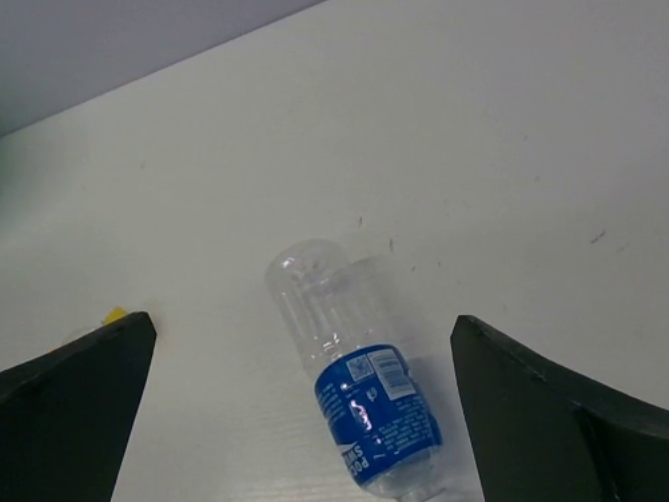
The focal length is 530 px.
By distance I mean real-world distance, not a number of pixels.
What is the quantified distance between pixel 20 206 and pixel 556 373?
671 millimetres

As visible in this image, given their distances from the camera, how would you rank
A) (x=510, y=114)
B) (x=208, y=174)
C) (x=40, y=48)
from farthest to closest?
1. (x=40, y=48)
2. (x=208, y=174)
3. (x=510, y=114)

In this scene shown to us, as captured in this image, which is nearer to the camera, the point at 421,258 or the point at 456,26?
the point at 421,258

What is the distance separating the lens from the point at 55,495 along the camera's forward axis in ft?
0.315

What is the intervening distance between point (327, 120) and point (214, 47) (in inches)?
8.30

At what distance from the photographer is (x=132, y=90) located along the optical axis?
635 millimetres

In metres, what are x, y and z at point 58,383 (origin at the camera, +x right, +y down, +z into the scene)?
(-0.053, 0.025, 0.098)

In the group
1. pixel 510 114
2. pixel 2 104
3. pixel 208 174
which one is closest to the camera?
pixel 510 114

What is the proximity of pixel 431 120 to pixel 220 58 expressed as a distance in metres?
0.279

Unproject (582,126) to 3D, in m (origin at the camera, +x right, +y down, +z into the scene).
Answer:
(0.191, -0.096, 0.408)

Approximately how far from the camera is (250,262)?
0.462 metres

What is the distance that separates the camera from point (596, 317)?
0.345 m

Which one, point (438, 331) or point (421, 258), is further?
point (421, 258)

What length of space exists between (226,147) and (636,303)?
388 millimetres

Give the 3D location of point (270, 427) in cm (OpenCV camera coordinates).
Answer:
(-4.8, 13.3, 38.9)

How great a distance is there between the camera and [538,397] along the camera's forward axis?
89mm

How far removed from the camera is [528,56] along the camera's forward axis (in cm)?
45.3

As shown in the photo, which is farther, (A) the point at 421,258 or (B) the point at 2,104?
(B) the point at 2,104

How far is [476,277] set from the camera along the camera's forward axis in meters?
0.385

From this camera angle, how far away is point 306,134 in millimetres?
503

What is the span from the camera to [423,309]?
1.272 ft

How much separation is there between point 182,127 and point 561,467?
558 mm

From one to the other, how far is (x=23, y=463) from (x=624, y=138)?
0.424m
